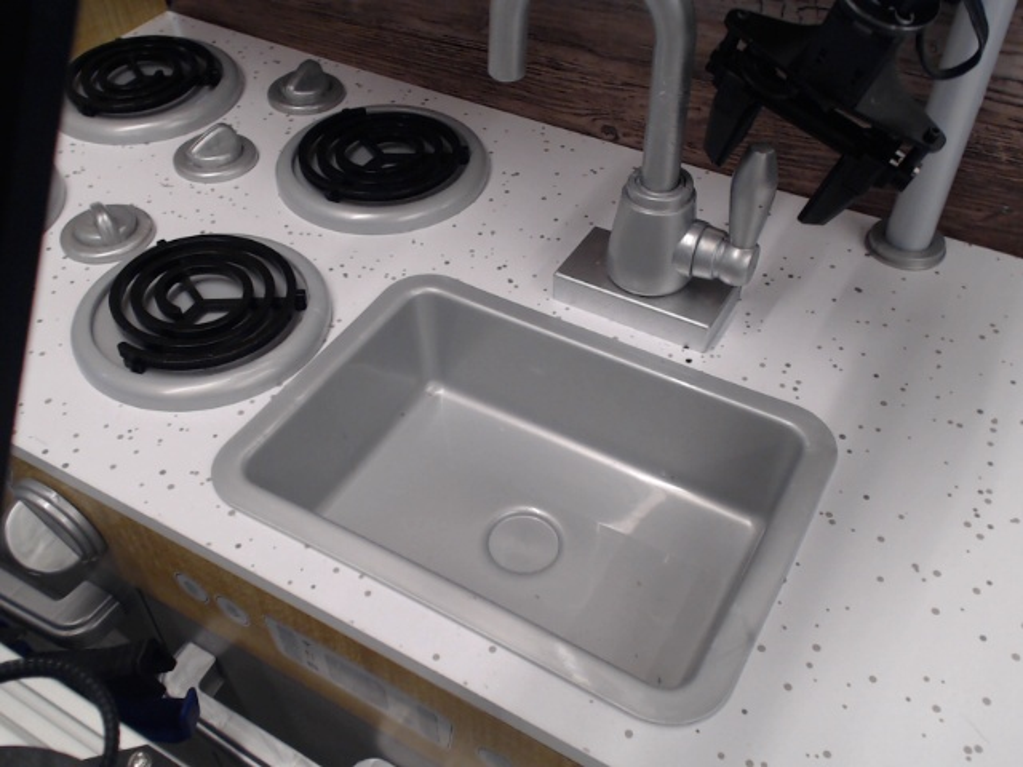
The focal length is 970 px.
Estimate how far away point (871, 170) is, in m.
0.405
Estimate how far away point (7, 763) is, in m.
0.260
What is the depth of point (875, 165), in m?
0.403
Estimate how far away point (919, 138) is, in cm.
39.2
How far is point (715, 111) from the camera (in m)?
0.430
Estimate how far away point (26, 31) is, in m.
0.121
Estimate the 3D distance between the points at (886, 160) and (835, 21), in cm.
6.4
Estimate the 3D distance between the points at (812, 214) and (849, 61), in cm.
7.9
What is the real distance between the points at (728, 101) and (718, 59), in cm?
1.8
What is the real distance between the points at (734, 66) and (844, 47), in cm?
5.1
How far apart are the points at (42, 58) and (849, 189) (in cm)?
36.1
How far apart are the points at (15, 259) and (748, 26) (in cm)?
34.4
